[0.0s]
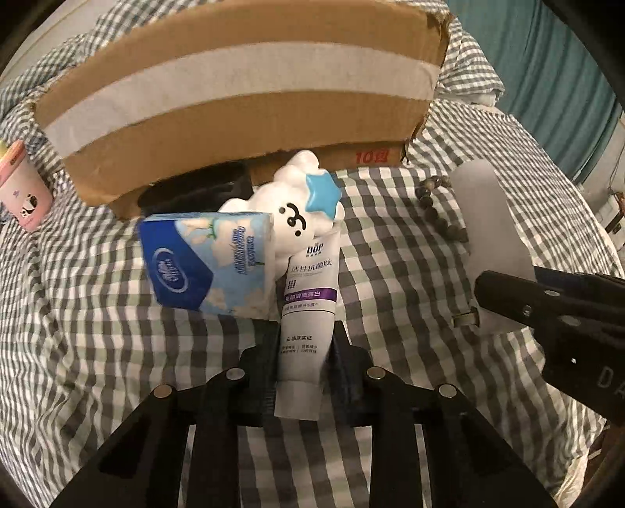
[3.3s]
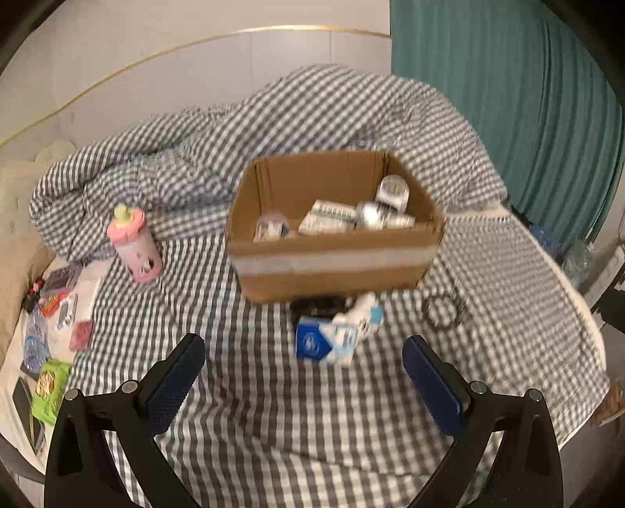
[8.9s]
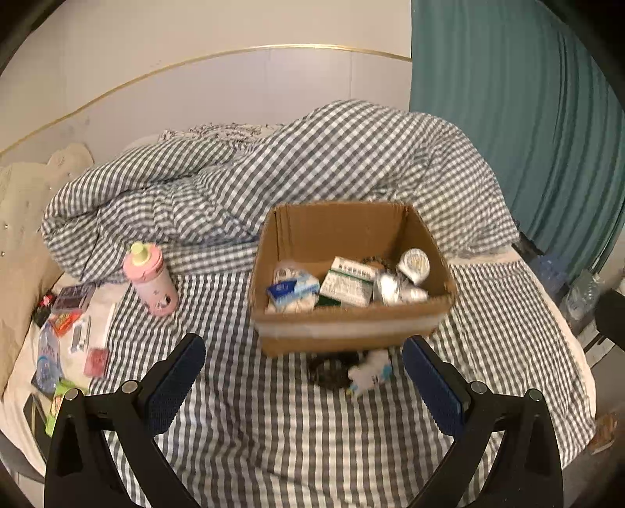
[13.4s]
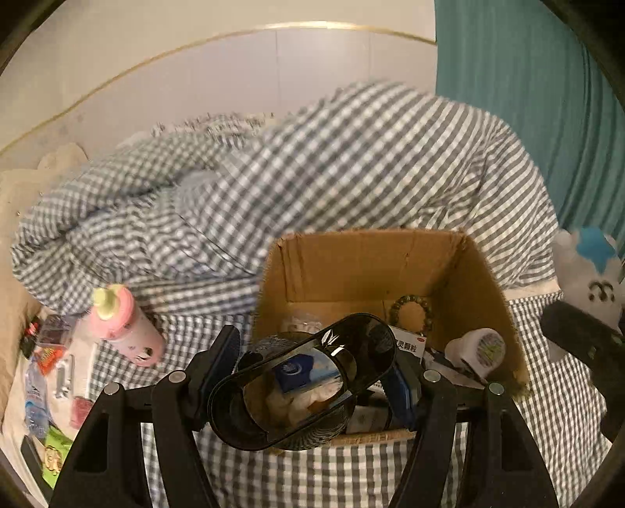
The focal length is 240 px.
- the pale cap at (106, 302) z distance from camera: 25 cm
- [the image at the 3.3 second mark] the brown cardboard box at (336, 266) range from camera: 30 cm
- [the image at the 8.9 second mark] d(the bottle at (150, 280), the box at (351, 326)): 34 cm
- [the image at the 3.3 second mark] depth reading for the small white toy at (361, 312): 30 cm
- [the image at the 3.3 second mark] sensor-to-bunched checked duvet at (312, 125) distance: 38 cm
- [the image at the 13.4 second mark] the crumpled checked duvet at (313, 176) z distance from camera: 26 cm
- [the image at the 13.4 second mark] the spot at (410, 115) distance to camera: 25 cm
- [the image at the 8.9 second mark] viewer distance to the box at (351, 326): 29 cm
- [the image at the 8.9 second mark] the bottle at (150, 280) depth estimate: 36 cm
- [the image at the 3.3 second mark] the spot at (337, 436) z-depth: 22 cm
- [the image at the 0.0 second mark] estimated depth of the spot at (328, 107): 13 cm
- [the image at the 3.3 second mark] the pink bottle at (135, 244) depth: 35 cm
